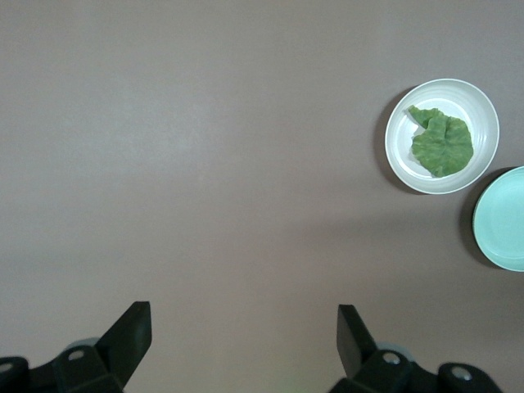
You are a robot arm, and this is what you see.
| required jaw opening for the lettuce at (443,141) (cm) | 10.3 |
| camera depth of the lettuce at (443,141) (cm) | 55.5 |
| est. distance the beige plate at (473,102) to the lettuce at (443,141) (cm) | 8.4 |
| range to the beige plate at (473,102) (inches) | 21.6 |
